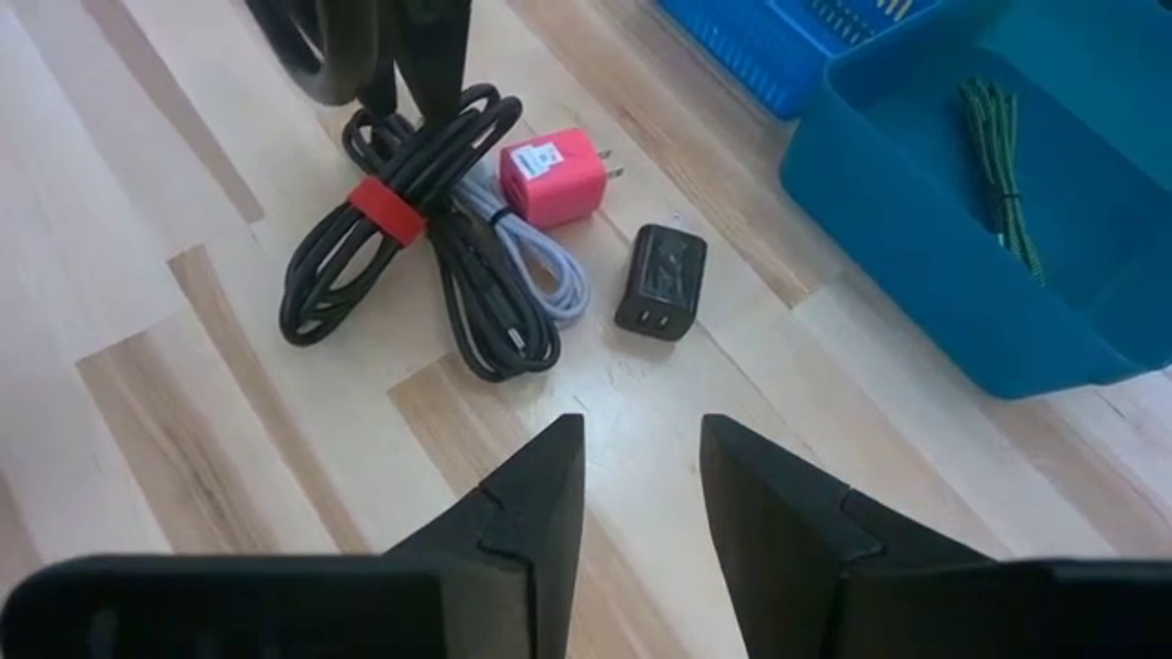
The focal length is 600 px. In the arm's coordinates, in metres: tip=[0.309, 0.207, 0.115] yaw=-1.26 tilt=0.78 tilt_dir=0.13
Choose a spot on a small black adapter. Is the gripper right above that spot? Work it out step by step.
Small black adapter: at (663, 279)
Going straight down, the gripper lands at: (552, 517)
Gap right in the image ≈ 0.039 m
Gap up in the image ≈ 0.093 m
Image right, in the arm's axes = (cos(yaw), sin(yaw)) = (cos(-1.26), sin(-1.26)) = (0.306, -0.952)
Image up, in the arm's axes = (-sin(yaw), cos(yaw)) = (0.952, 0.306)
Move = gap right * image right + gap up * image up = 0.039 * (0.306, -0.952) + 0.093 * (0.952, 0.306) = (0.100, -0.009) m
Goal = tip + move = (0.309, 0.207) + (0.100, -0.009) = (0.409, 0.198) m
Distance to move = sqrt(0.100^2 + (-0.009)^2) = 0.100 m
Lined up (within 0.02 m)? 0.100 >= 0.02, so no
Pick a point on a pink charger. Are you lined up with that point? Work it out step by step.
Pink charger: at (555, 178)
Going straight down, the gripper lands at: (552, 517)
Gap right in the image ≈ -0.007 m
Gap up in the image ≈ 0.140 m
Image right, in the arm's axes = (cos(yaw), sin(yaw)) = (cos(-1.26), sin(-1.26)) = (0.306, -0.952)
Image up, in the arm's axes = (-sin(yaw), cos(yaw)) = (0.952, 0.306)
Move = gap right * image right + gap up * image up = -0.007 * (0.306, -0.952) + 0.140 * (0.952, 0.306) = (0.131, 0.050) m
Goal = tip + move = (0.309, 0.207) + (0.131, 0.050) = (0.440, 0.257) m
Distance to move = sqrt(0.131^2 + 0.050^2) = 0.140 m
Lined up (within 0.02 m)? 0.140 >= 0.02, so no
